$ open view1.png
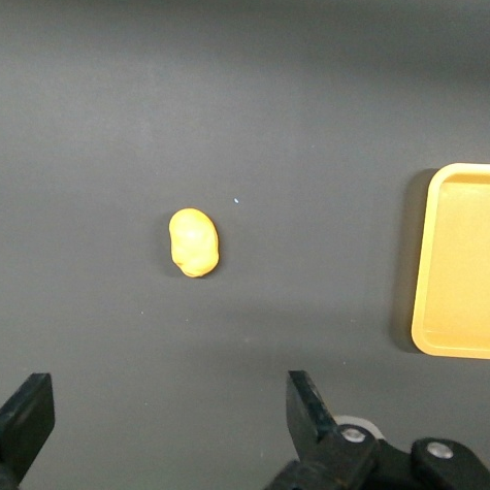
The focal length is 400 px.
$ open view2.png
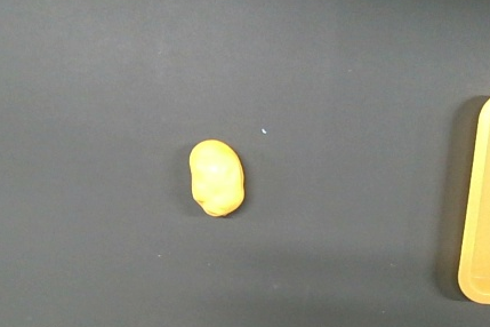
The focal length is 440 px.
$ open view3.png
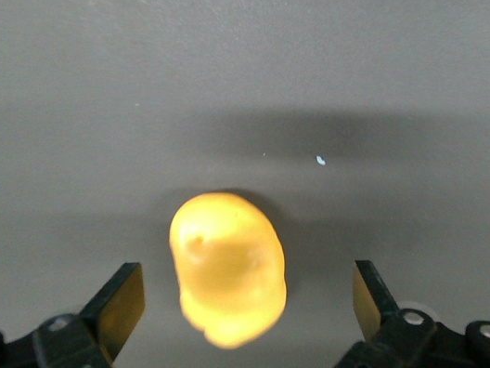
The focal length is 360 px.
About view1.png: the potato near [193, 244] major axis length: 93 mm.
